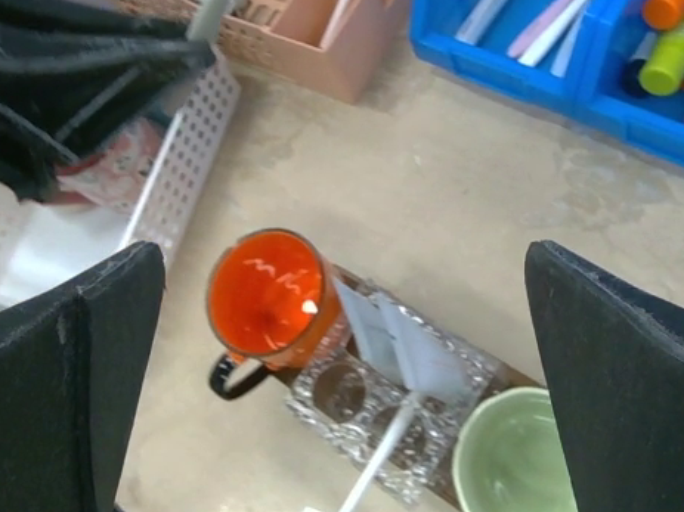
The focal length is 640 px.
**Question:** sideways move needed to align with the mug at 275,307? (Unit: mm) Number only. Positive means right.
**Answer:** -58

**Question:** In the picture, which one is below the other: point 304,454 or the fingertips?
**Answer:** Point 304,454

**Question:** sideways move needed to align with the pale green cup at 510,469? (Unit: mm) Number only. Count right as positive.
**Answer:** +106

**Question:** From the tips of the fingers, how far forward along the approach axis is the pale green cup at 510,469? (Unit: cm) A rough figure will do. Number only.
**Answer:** 4

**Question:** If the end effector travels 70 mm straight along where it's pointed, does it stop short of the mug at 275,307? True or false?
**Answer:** True

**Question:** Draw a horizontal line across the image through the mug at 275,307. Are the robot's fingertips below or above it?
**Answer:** Above

